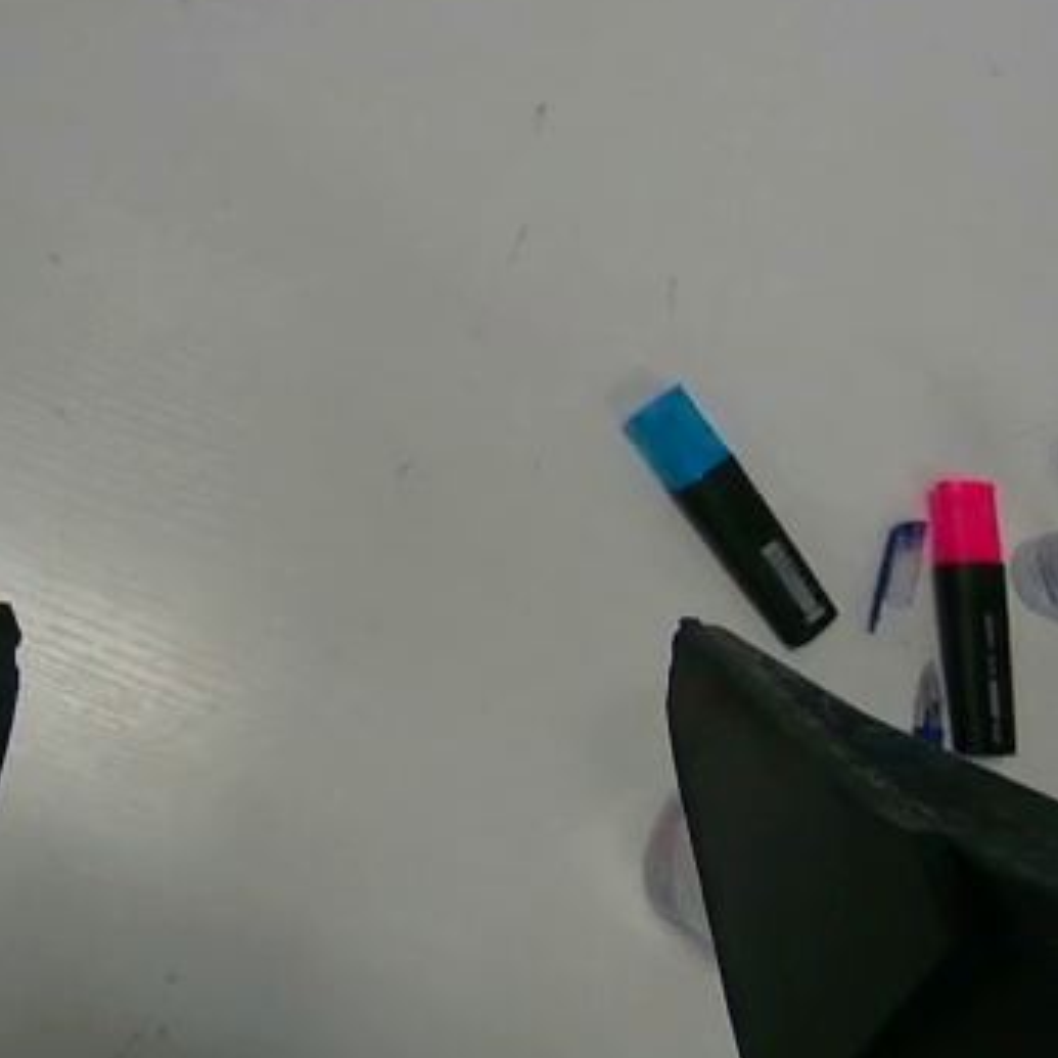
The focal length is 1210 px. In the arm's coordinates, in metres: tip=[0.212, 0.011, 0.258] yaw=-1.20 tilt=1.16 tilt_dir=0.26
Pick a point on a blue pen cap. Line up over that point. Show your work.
Blue pen cap: at (679, 446)
Where the gripper would land: (173, 756)
Error right in the image ≈ 0.173 m
Error up in the image ≈ 0.113 m
Image right, in the arm's axes = (cos(yaw), sin(yaw)) = (cos(-1.20), sin(-1.20)) = (0.362, -0.932)
Image up, in the arm's axes = (-sin(yaw), cos(yaw)) = (0.932, 0.362)
Move = error right × image right + error up × image up = 0.173 × (0.362, -0.932) + 0.113 × (0.932, 0.362) = (0.168, -0.120) m
Target = tip + move = (0.212, 0.011) + (0.168, -0.120) = (0.380, -0.109) m
Length of the move = √(0.168² + (-0.120)²) = 0.206 m
Lined up before the move (within 0.02 m)? 0.206 ≥ 0.02, so no
